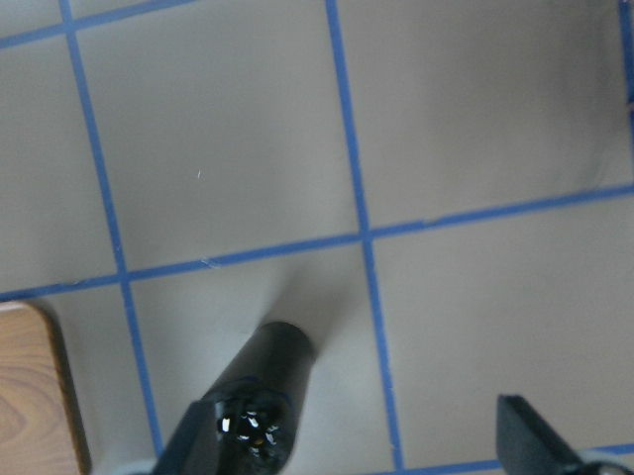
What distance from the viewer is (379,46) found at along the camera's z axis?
410 mm

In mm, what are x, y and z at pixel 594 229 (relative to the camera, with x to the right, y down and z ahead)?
(248, -8, 413)

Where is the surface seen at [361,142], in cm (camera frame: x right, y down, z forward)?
(3.8, -8.8, 42.2)

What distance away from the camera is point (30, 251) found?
1.526 feet

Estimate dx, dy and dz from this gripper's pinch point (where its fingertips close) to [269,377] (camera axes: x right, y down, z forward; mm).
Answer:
(-47, 42, 167)

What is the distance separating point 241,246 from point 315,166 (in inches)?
4.14

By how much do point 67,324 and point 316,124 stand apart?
1.060ft

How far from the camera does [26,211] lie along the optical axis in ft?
1.509

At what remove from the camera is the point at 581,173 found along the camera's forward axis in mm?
408

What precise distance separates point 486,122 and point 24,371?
52.3 cm

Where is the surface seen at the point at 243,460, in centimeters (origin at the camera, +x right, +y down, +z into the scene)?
(-4.6, 13.5, 27.8)

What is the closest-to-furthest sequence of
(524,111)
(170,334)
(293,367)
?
(293,367), (524,111), (170,334)

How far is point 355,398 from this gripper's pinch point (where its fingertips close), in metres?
0.310

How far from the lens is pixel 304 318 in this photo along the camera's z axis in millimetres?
448

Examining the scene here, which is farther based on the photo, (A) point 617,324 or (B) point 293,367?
(A) point 617,324

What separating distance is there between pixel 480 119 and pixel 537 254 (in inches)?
5.26

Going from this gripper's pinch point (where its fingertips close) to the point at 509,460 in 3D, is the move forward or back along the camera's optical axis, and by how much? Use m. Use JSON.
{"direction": "back", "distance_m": 0.024}

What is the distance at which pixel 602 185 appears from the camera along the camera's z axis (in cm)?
40.8

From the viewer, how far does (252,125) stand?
429mm

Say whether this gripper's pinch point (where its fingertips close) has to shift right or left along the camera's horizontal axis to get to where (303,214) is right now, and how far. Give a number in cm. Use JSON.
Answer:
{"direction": "left", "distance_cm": 2.6}

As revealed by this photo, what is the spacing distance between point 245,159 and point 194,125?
0.058 metres

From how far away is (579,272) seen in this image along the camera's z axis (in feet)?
1.375

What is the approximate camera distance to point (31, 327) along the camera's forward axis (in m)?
0.473

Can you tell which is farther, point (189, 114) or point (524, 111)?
point (189, 114)

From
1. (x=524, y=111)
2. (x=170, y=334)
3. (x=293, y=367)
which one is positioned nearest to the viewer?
(x=293, y=367)

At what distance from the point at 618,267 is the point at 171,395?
0.445m

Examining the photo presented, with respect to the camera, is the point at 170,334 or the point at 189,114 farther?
the point at 170,334
